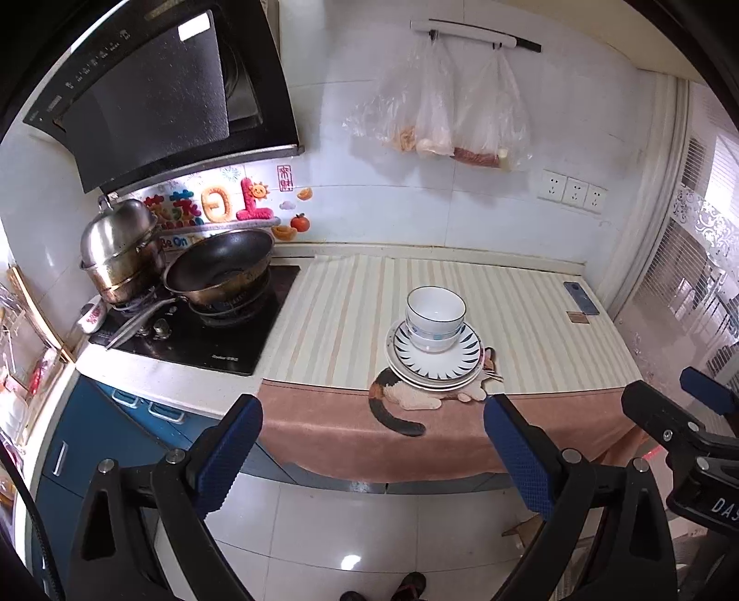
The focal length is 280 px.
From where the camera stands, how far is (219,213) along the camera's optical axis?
0.805 meters

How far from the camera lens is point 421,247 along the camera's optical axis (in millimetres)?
843

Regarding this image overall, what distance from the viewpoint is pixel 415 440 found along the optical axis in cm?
46.3

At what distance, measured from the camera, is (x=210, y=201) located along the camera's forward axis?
0.775m

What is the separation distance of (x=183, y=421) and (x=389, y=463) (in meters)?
0.509

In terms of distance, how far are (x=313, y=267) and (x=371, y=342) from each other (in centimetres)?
34.7

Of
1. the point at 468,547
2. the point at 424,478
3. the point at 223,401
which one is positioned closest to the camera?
the point at 223,401

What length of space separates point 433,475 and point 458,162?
2.559 ft

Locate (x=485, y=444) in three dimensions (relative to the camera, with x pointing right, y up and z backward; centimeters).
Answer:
(22.1, -25.3, -47.0)

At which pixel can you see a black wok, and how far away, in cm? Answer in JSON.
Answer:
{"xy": [219, 268], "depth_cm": 72.0}

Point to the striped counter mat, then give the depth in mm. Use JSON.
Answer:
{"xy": [522, 333], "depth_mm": 629}

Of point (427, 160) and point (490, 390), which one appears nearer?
point (490, 390)

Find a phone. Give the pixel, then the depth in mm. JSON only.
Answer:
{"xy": [580, 297], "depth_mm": 727}

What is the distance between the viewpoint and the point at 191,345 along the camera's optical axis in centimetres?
60.2

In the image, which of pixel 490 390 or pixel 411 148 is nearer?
pixel 490 390

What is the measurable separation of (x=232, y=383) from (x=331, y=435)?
0.784 feet

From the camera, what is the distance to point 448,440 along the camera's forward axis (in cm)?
46.1

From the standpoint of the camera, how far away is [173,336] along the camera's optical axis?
62.1cm

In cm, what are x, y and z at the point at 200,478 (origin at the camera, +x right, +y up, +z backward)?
(-5.0, -4.8, -6.1)

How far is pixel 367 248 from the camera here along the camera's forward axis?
2.841 feet

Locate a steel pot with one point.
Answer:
[123, 252]
